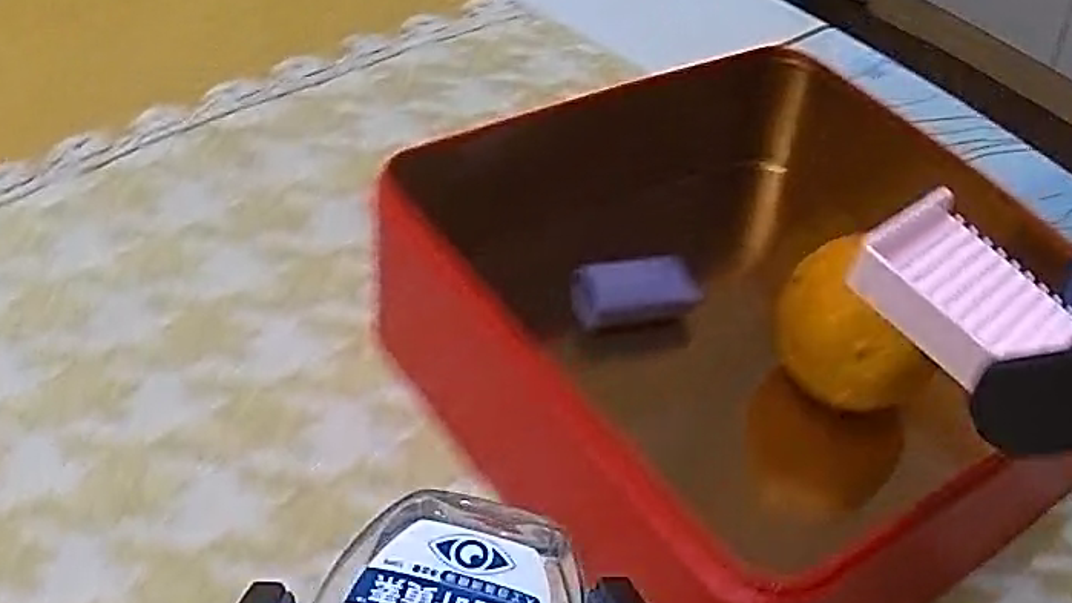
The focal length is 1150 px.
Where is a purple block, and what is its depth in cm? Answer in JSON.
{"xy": [606, 292], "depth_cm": 36.2}
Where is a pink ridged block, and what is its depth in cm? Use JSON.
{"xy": [930, 272], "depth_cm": 20.8}
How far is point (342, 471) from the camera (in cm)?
33.5
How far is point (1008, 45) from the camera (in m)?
1.914
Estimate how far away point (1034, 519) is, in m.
0.317
